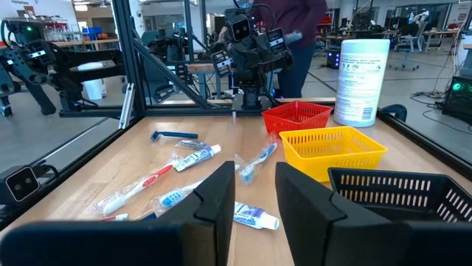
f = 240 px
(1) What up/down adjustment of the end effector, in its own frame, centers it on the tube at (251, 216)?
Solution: The up/down move of the end effector in its own frame that lines it up with the tube at (251, 216) is 0.163 m down.
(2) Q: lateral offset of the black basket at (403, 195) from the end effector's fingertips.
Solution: Around 0.228 m to the right.
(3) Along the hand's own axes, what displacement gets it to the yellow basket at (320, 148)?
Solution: Go 0.157 m to the right, 0.140 m down and 0.334 m forward.
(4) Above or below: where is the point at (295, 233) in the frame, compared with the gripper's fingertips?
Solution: The point at (295, 233) appears below the gripper's fingertips in the frame.
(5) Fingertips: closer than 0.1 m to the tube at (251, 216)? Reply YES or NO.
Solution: NO
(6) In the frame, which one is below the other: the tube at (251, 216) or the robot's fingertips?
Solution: In the frame, the tube at (251, 216) is below the robot's fingertips.
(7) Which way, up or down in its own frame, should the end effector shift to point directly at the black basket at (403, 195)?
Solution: To aim directly at the black basket at (403, 195), the end effector must shift, in its own frame, down.
